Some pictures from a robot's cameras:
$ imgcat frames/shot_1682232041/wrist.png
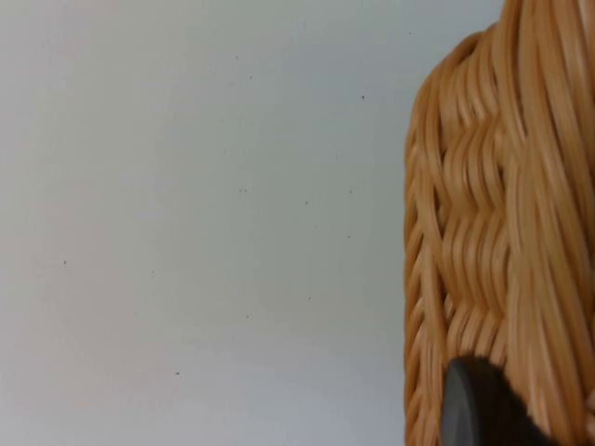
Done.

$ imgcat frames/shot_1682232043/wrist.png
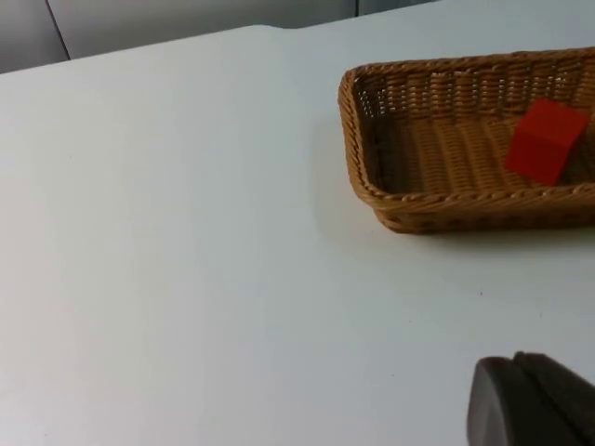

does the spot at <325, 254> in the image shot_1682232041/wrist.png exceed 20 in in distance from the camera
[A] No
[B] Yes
A
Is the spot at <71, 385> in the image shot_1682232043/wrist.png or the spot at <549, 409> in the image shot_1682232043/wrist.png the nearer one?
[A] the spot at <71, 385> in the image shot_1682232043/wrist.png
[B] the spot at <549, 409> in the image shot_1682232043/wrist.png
B
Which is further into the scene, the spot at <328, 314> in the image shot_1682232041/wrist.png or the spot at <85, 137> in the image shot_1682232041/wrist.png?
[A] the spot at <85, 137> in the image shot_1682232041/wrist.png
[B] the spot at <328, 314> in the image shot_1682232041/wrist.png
B
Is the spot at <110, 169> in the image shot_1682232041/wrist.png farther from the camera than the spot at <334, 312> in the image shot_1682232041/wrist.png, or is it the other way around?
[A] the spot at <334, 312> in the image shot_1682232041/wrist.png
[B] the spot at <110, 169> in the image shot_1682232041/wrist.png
A
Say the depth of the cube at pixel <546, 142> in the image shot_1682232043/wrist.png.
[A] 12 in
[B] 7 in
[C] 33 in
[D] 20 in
D
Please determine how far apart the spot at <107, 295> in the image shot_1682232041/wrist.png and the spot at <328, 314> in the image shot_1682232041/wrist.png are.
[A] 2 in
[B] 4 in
B
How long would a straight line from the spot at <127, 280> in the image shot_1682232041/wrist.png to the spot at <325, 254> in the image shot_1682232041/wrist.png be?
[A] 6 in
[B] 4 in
B
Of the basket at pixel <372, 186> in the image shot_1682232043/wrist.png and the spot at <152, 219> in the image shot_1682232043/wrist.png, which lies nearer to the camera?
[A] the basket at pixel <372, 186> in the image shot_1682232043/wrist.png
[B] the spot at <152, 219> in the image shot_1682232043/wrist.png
A
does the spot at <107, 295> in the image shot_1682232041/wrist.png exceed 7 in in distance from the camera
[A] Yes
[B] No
A
